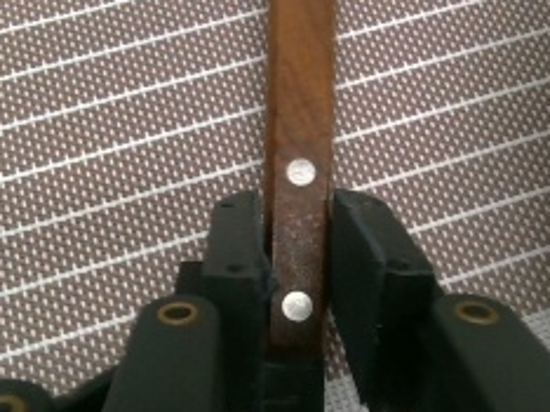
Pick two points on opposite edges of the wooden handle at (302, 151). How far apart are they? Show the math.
Actual size ≈ 1.2 cm
Opposite edges: (265, 150), (329, 152)
Apparent size = √((329 − 265)² + (152 − 150)²) = 64 px
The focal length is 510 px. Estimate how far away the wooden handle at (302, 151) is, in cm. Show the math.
Distance from the camera = focal length × actual size / apparent size = 510 × 1.2 / 64 = 9.6 cm
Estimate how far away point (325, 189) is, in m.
0.097
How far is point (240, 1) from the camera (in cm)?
13.0
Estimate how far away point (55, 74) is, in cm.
12.4
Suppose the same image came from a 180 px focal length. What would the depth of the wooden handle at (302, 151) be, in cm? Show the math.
Distance from the camera = focal length × actual size / apparent size = 180 × 1.2 / 64 = 3.4 cm
